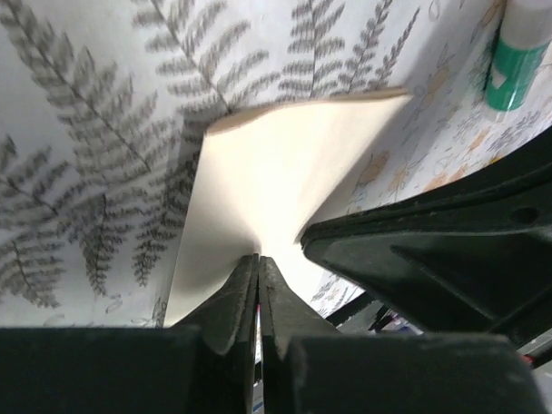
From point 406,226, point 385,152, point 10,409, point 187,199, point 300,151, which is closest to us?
point 10,409

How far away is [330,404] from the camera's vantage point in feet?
0.098

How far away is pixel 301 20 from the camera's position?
9.0 cm

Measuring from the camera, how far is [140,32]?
0.218 ft

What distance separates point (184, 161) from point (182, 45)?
28 mm

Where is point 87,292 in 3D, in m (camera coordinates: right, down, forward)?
(-0.049, 0.022, 0.099)

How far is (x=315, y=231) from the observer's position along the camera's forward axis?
0.163 metres

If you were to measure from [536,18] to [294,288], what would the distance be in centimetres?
15.7

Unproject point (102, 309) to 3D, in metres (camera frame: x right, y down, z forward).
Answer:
(-0.049, 0.029, 0.107)

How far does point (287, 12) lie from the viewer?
86mm

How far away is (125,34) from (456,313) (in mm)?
160

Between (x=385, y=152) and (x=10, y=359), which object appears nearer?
(x=10, y=359)

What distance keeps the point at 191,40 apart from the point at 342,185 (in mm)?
104

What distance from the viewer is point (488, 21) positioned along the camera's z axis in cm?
16.0

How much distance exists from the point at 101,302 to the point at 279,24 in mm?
85

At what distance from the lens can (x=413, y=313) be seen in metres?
0.167

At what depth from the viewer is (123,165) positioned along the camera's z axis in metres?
0.082

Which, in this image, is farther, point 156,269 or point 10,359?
point 156,269

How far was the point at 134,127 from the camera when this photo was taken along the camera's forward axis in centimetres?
7.8

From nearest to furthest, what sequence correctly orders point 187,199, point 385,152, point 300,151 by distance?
1. point 187,199
2. point 300,151
3. point 385,152

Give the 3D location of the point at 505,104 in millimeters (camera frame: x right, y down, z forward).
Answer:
(115, -51, 200)
